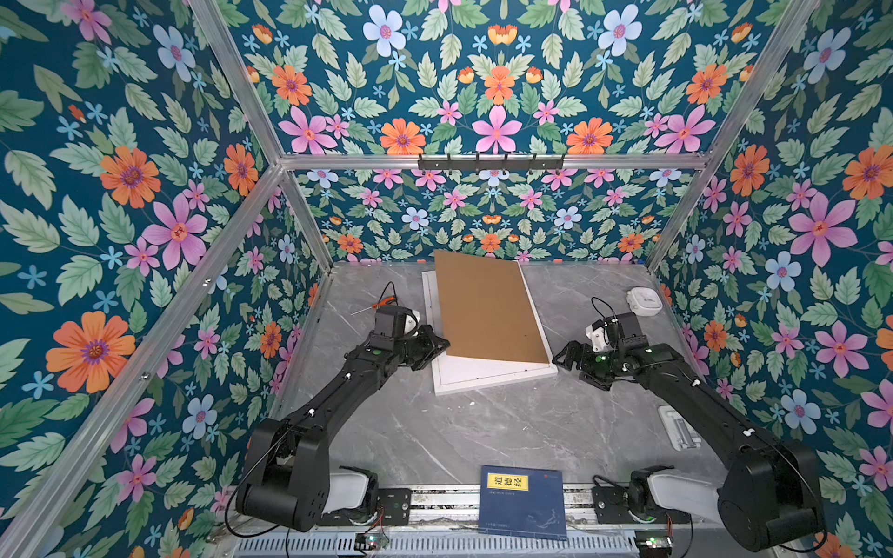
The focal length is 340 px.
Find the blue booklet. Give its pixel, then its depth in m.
(527, 502), 0.750 m
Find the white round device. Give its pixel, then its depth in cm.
(643, 302), 107.4 cm
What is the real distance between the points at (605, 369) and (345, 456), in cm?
64.1
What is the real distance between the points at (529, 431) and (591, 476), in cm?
16.8
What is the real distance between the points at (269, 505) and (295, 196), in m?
0.86
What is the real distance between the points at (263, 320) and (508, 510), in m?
0.78
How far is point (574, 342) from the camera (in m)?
0.78
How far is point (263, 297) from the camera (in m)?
0.92
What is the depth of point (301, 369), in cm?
98.6
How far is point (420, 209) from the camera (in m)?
1.08
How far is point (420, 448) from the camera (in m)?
0.84
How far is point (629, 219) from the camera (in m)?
1.12
